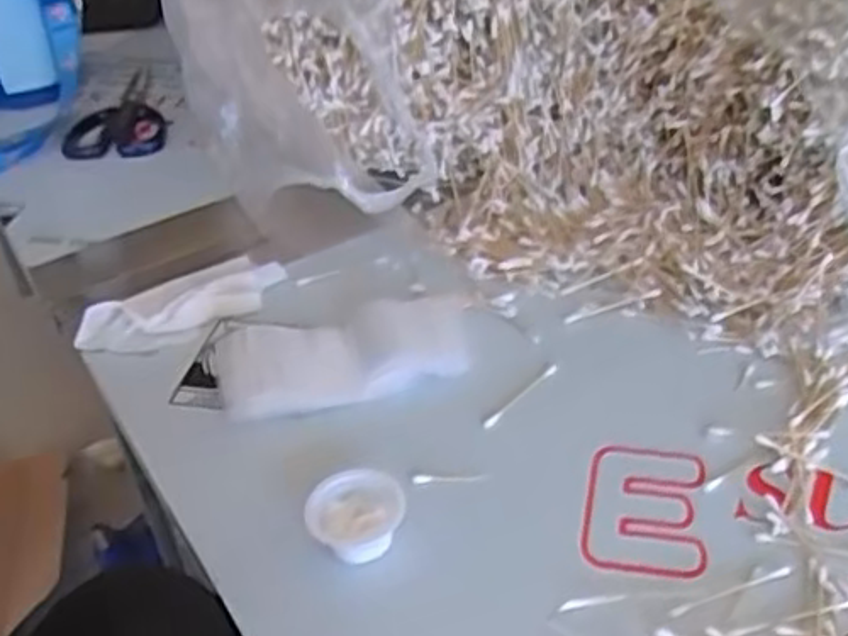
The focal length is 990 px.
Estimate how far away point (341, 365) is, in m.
0.660
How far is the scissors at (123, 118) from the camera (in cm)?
97.2
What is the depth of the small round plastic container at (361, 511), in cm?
55.9
